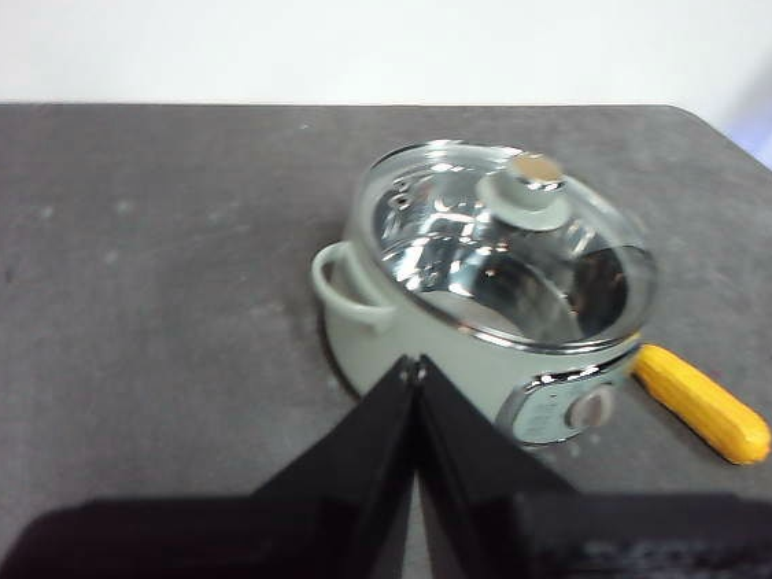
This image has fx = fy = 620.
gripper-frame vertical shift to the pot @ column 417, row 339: down by 12.3 cm
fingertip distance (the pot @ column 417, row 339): 27.1 cm
